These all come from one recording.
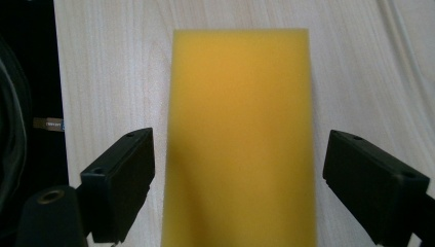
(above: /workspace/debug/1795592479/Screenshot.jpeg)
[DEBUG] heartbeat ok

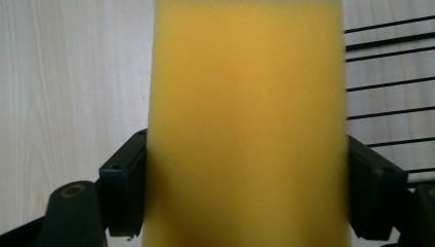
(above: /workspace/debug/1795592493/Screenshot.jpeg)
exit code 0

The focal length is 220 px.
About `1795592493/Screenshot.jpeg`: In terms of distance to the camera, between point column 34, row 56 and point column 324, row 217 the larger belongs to point column 34, row 56.
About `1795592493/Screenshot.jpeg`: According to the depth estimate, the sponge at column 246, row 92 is six centimetres from the camera.
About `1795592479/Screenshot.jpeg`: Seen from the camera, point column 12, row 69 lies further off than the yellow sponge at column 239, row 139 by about thirteen centimetres.
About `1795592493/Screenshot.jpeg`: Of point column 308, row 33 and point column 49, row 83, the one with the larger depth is point column 49, row 83.
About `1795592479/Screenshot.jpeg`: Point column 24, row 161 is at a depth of twenty-three centimetres.
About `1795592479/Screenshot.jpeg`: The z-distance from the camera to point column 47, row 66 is twenty-five centimetres.
